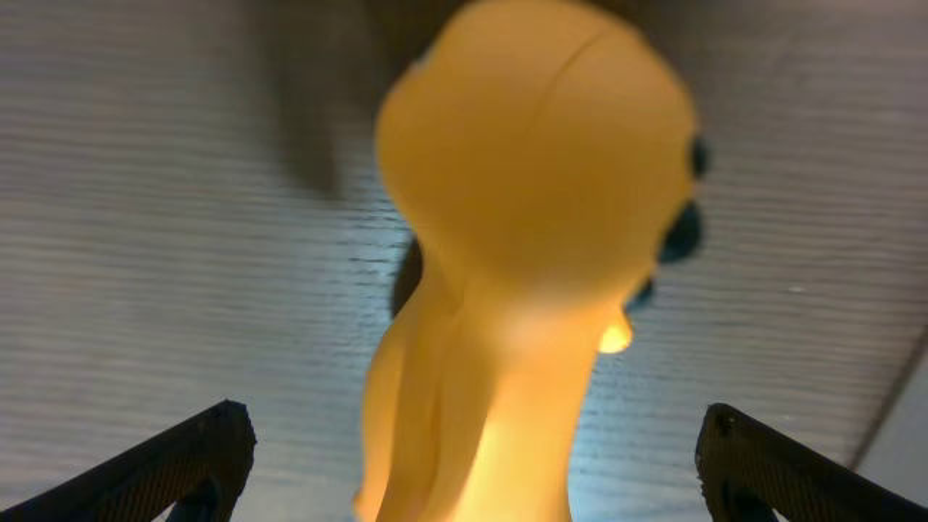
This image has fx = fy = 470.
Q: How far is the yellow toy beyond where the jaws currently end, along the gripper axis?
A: 0.5 in
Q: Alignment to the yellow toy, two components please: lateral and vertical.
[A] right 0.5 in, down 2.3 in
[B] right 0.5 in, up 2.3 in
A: [B] right 0.5 in, up 2.3 in
